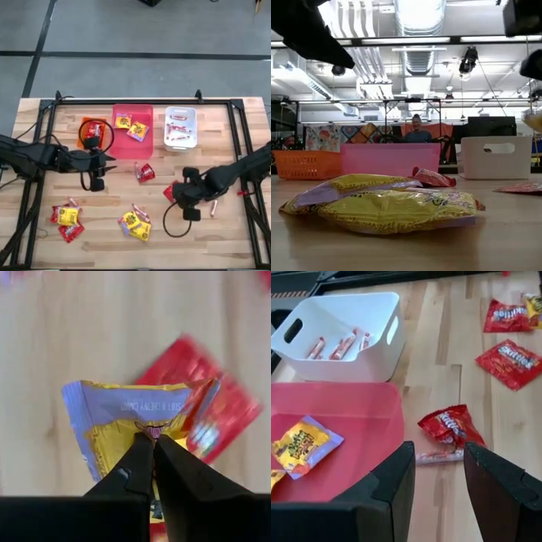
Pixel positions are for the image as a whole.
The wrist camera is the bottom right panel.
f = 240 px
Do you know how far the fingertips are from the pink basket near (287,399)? 0.329 m.
